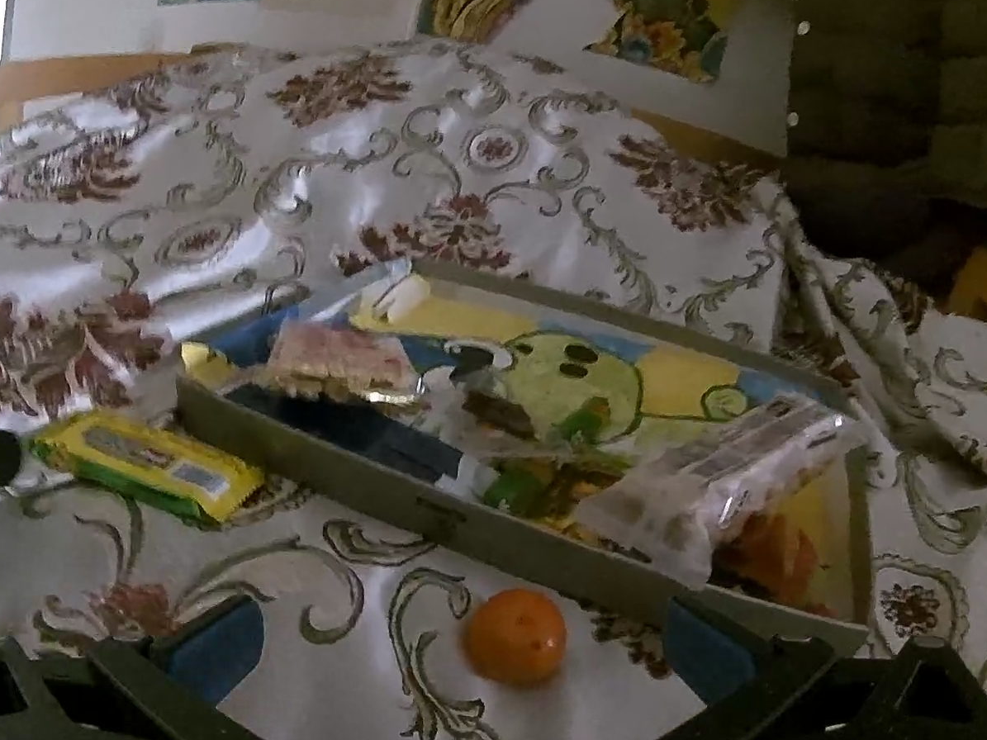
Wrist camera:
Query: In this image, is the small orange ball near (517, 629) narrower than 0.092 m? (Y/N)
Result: Y
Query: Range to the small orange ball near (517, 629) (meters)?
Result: 0.213 m from the camera.
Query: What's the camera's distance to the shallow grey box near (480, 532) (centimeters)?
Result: Approximately 25.4 cm.
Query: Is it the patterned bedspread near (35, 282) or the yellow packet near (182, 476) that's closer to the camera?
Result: The yellow packet.
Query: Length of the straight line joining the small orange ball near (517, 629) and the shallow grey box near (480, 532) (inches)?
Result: ~2.1 in
